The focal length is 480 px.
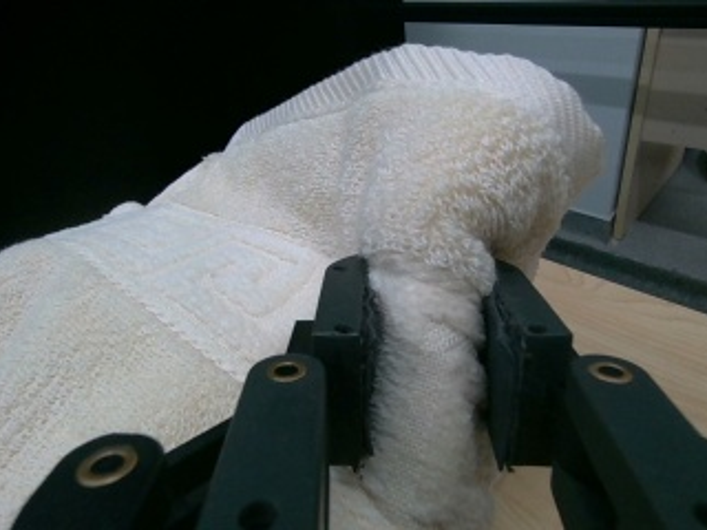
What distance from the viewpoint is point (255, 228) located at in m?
0.144

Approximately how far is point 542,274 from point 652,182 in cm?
126.8

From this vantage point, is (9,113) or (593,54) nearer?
(9,113)

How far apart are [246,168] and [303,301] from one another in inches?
2.85

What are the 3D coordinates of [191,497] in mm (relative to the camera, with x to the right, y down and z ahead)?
(-21, 31, 64)

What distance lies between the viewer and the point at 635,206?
138.7 cm

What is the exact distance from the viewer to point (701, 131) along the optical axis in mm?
1106

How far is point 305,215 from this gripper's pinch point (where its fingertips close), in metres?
0.039

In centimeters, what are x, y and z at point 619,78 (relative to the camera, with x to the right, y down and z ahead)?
(65.4, -45.8, 114.0)

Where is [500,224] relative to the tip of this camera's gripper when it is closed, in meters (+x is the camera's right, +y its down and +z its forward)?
(0.015, -0.014, -0.019)

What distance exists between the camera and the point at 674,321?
38.4cm

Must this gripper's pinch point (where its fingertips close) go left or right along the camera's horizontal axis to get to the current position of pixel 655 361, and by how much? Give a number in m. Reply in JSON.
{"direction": "right", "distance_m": 0.218}

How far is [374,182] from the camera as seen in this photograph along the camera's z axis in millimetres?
103

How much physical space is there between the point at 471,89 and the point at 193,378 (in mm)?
79

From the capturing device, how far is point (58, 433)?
0.095m

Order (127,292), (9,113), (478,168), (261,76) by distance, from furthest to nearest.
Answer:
(261,76), (9,113), (127,292), (478,168)

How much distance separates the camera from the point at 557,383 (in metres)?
0.073

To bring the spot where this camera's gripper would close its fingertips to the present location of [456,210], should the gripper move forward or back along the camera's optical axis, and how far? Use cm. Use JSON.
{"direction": "back", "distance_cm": 2.0}

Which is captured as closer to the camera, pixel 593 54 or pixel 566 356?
pixel 566 356

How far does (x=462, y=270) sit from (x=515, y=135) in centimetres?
2.9

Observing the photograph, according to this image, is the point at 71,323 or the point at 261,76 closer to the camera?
the point at 71,323

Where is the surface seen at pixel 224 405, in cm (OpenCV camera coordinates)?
(-2.3, 2.6, 8.9)

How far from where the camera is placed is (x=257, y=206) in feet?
0.491

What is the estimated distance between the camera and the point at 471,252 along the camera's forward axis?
0.089m

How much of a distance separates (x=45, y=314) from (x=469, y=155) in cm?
10.2

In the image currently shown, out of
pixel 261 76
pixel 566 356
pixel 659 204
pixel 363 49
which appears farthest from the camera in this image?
pixel 659 204

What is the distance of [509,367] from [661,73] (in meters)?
1.316
